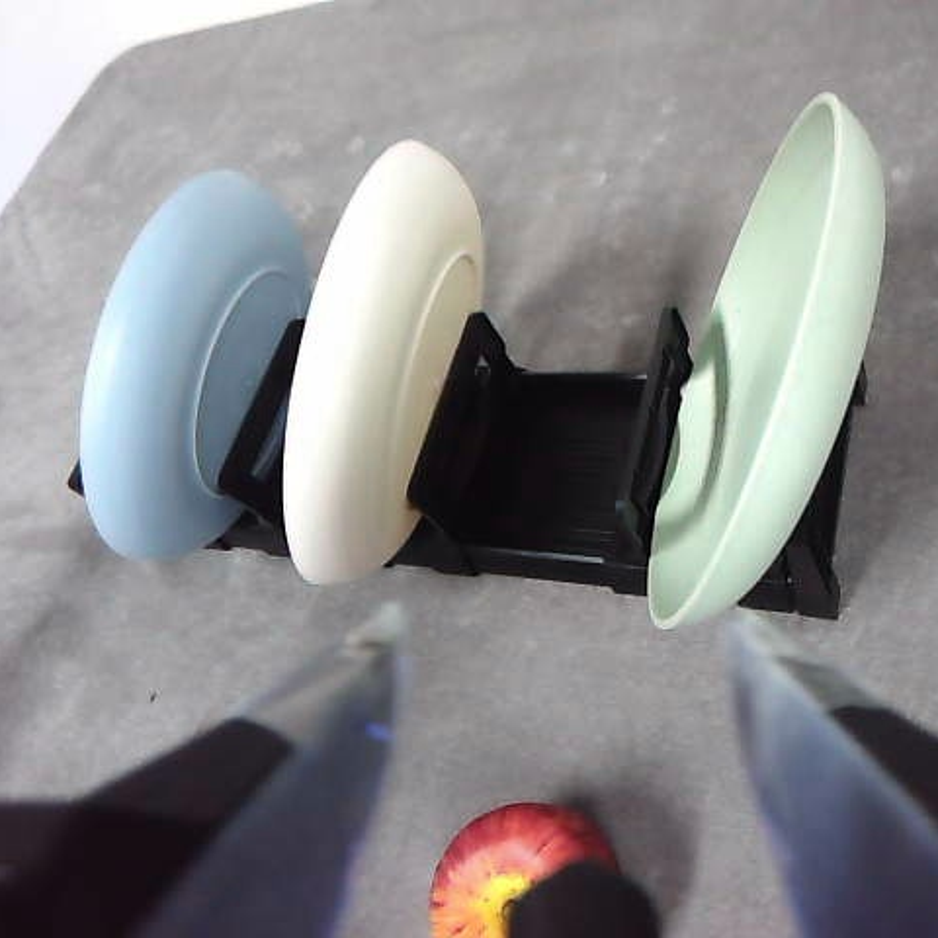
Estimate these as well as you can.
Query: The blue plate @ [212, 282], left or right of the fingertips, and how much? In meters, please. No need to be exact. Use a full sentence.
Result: The sideways correction needed to align the end effector with the blue plate @ [212, 282] is 0.15 meters left.
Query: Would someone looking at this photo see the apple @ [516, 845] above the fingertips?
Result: No.
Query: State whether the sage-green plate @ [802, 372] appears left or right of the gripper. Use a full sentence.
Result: In the photo, the sage-green plate @ [802, 372] is found to the right of the gripper.
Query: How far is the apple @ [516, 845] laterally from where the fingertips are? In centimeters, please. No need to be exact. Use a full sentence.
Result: The sideways correction needed to align the end effector with the apple @ [516, 845] is 2 centimeters left.
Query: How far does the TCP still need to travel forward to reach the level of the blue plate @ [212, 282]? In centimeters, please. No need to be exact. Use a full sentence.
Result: Measured along the approach axis, the fingertips are short of the blue plate @ [212, 282] by 28 centimeters.
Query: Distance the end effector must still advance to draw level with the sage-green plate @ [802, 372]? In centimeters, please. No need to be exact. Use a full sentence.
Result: In the gripper's forward direction, the gap from the tips to the sage-green plate @ [802, 372] measures 12 centimeters.
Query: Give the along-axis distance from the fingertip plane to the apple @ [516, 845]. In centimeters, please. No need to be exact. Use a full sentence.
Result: The forward distance from the fingertips along the gripper's axis to the apple @ [516, 845] is 13 centimeters.
